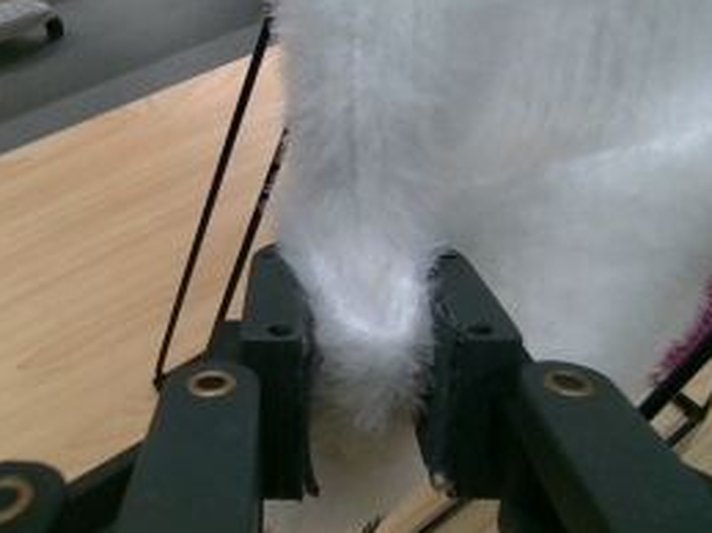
Q: In the actual world, the point at [31, 287] is how far from the point at [20, 281]? Answer in centimeters.
A: 0.8 centimetres
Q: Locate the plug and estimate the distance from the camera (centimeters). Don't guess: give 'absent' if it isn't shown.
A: absent
Q: Say which is nearer to the lens: the point at [309, 23] or the point at [75, 405].
A: the point at [309, 23]
